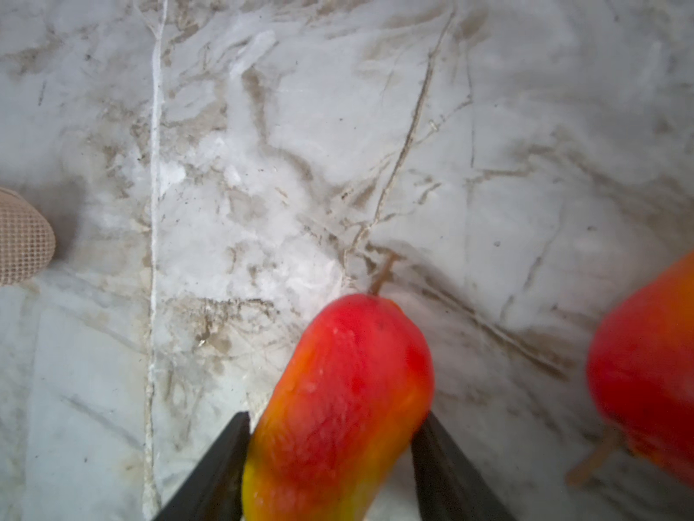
the red-yellow toy mango at (x=340, y=383) depth (from camera) (millimetres) = 76
greater camera distance (the spot at pixel (x=665, y=230), the spot at pixel (x=162, y=71)) = spot at pixel (x=162, y=71)
the spot at pixel (x=326, y=137) camera range (millimetres) = 131
the spot at pixel (x=299, y=162) depth (millimetres) = 132
foreground pick, the spot at pixel (x=528, y=138) vs the spot at pixel (x=638, y=348) = spot at pixel (x=638, y=348)
the spot at pixel (x=318, y=387) z distance from camera (millimetres) = 77
